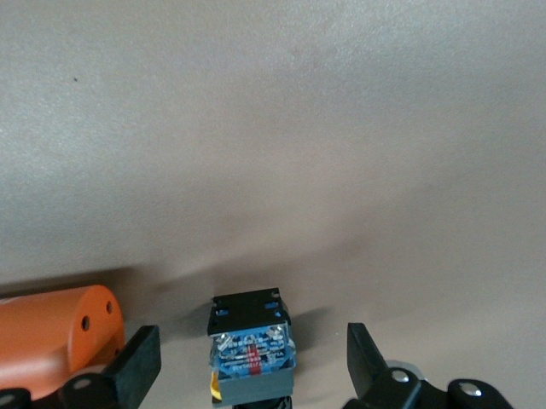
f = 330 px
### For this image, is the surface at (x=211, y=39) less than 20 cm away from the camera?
Yes.

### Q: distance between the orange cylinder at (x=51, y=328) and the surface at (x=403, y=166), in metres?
Roughly 0.157 m.

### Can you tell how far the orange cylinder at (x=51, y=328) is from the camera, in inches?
Roughly 4.8 in.

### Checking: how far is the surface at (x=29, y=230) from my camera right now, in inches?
Roughly 5.5 in.

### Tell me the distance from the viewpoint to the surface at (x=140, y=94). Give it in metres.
Roughly 0.129 m.

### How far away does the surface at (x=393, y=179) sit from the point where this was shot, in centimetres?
Roughly 15.1 cm.

